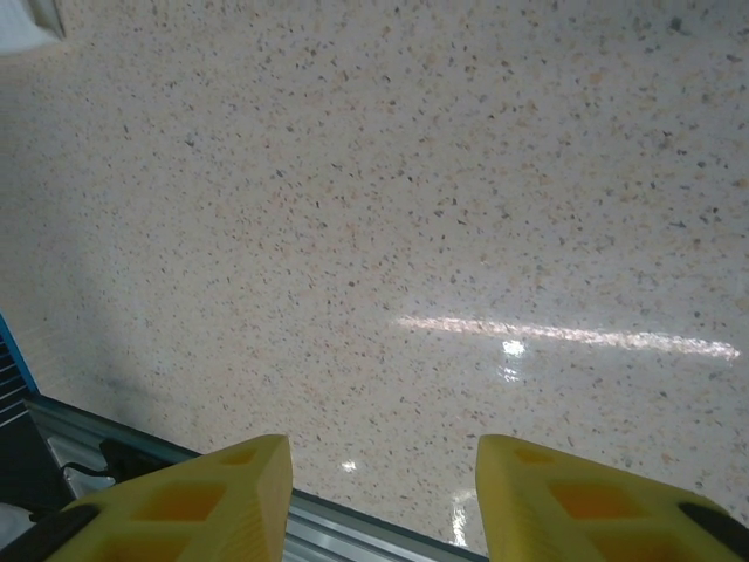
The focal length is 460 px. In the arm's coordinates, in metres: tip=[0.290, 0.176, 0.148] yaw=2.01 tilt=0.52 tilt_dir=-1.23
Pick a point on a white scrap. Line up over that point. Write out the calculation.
White scrap: at (29, 24)
Going straight down, the gripper lands at: (536, 254)
Offset right in the picture ≈ -0.339 m
Offset up in the picture ≈ 0.113 m
Picture right, in the arm's axes = (cos(yaw), sin(yaw)) = (cos(2.01), sin(2.01)) = (-0.425, 0.905)
Picture up, in the arm's axes = (-sin(yaw), cos(yaw)) = (-0.905, -0.425)
Move = offset right × picture right + offset up × picture up = -0.339 × (-0.425, 0.905) + 0.113 × (-0.905, -0.425) = (0.042, -0.355) m
Goal = tip + move = (0.290, 0.176) + (0.042, -0.355) = (0.332, -0.179) m
Length of the move = √(0.042² + (-0.355)²) = 0.357 m
Lined up already (within 0.02 m)? 0.357 ≥ 0.02, so no
